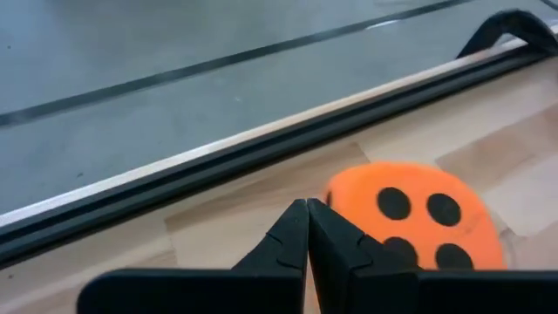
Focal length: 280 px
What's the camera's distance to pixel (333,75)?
About 147 centimetres from the camera.
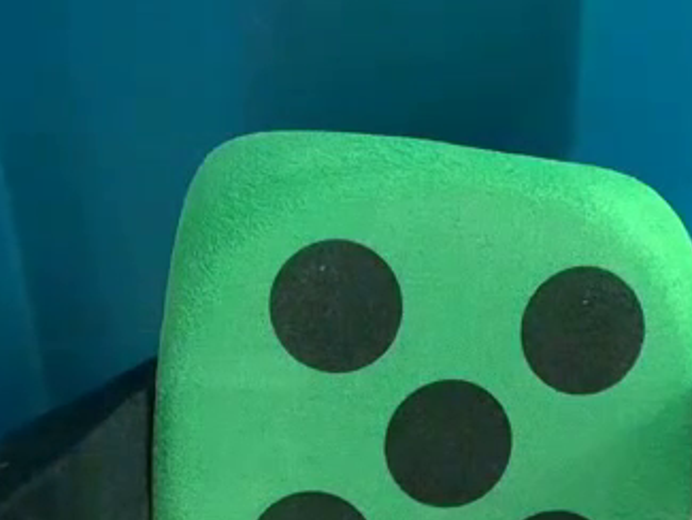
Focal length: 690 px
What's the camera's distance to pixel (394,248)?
About 9 centimetres from the camera.
